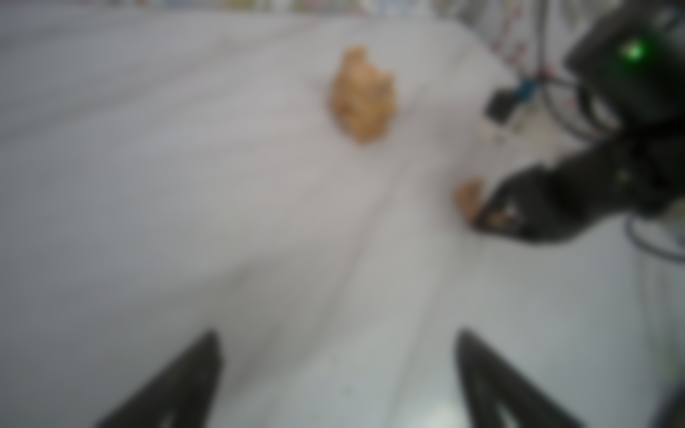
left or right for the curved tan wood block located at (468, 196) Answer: Right.
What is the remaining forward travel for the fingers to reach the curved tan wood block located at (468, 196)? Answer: 21.9 centimetres.
